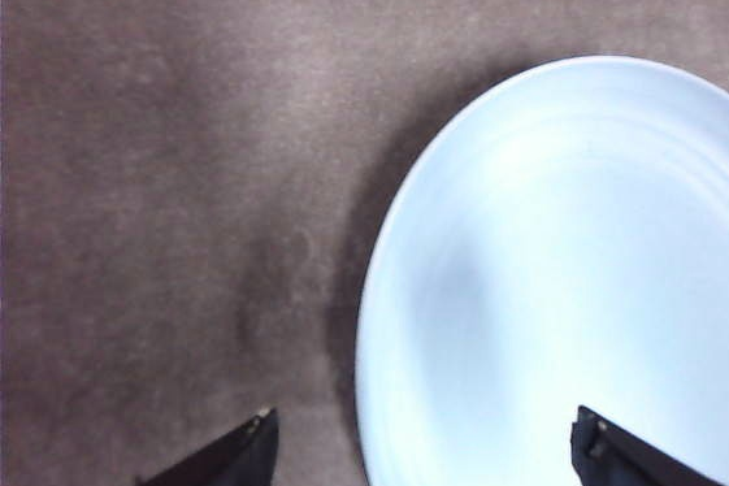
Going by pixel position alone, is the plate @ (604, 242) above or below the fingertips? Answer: above
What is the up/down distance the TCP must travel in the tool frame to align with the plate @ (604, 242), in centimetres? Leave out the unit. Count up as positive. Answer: 1.9
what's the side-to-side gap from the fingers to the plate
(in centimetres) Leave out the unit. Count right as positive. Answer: 6.5
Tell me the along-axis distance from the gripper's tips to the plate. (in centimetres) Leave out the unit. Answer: 9.6
